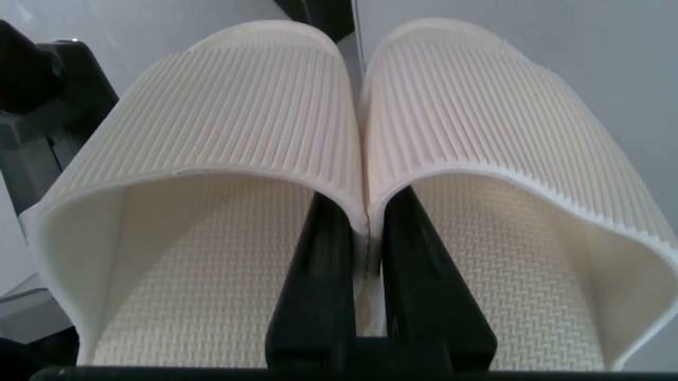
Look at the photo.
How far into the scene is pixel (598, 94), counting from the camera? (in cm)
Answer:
34.0 cm
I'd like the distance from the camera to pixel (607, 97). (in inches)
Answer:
13.2 in
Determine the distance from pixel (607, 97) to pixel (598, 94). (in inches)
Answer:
0.3 in
